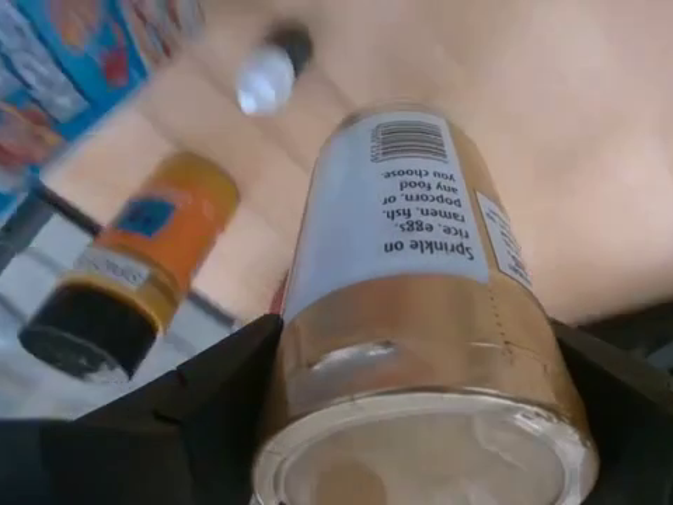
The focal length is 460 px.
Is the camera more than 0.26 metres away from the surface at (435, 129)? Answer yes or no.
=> No
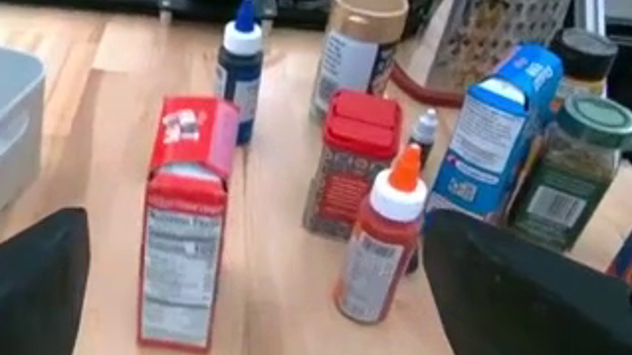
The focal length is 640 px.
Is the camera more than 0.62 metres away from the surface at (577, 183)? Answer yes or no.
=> No
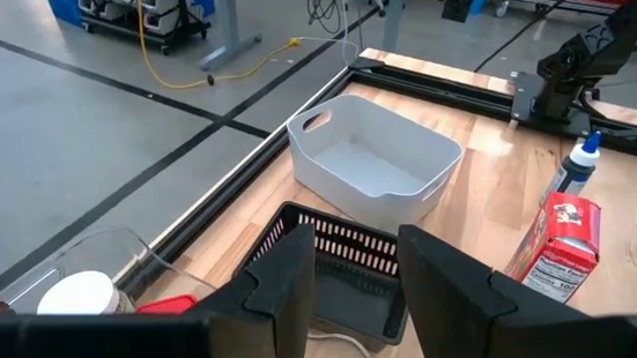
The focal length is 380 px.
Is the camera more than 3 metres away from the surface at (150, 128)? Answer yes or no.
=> No
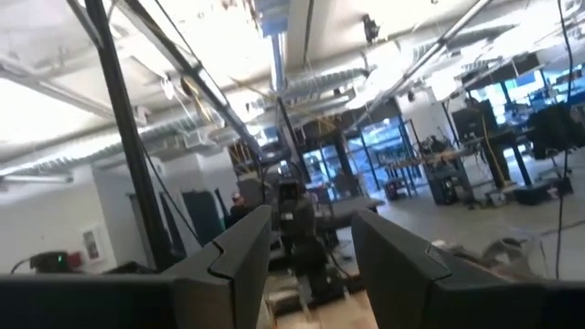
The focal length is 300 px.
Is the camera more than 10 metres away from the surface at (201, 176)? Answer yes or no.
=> No
